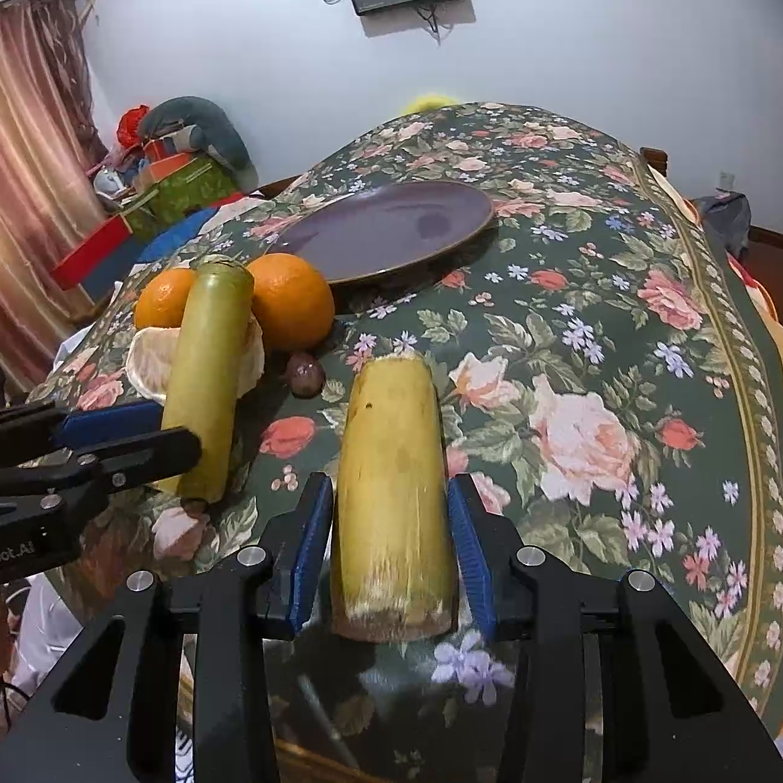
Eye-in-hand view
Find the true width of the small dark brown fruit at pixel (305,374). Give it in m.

0.02 m

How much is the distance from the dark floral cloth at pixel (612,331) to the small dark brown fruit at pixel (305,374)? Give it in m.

0.17 m

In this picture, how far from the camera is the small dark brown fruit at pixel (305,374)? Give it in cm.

19 cm

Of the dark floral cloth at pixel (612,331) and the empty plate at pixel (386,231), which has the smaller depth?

The dark floral cloth

